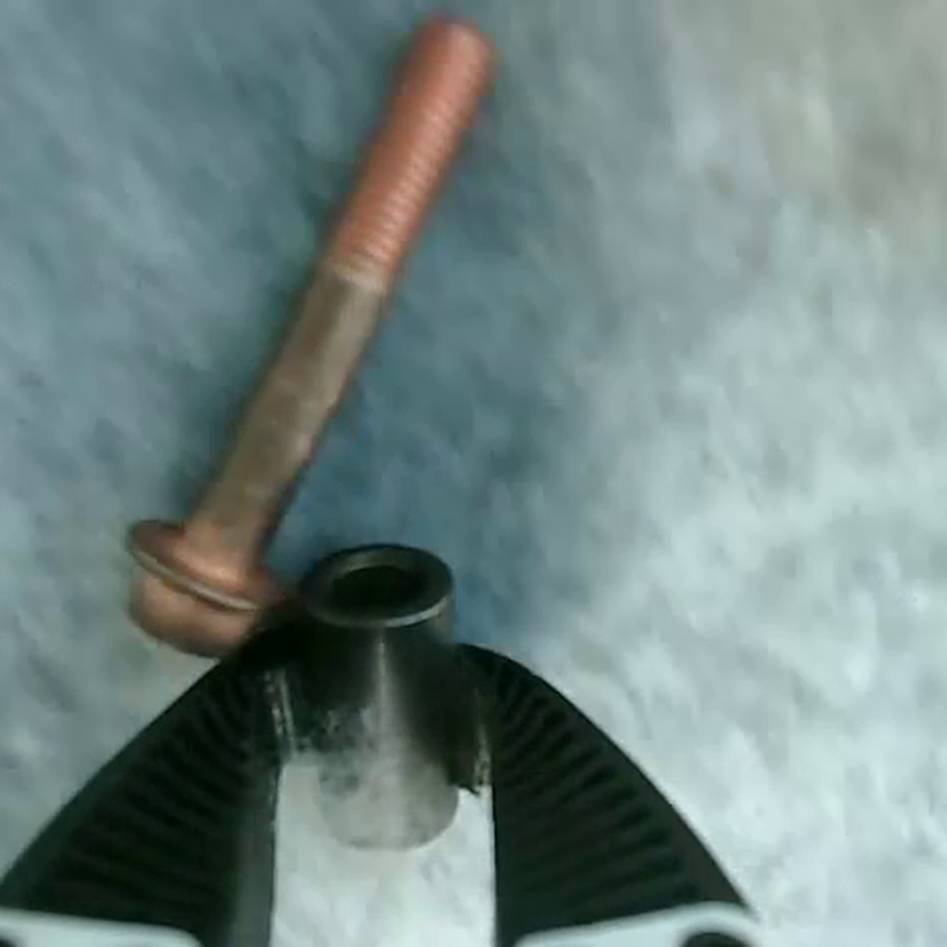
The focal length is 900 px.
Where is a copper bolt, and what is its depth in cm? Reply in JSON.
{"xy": [202, 594], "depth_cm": 11.2}
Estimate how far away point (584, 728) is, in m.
0.102
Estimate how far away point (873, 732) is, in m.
0.129
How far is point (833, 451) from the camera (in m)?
0.119
